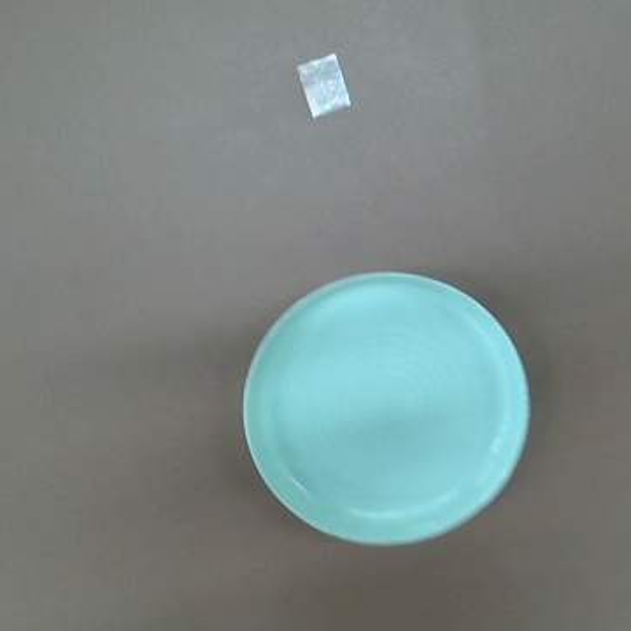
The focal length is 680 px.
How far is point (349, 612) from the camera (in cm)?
49.9
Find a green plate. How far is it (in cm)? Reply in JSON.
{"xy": [388, 393], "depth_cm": 44.9}
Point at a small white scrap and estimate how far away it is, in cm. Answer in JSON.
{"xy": [321, 76], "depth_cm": 39.4}
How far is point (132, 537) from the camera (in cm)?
47.9
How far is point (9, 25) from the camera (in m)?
0.384
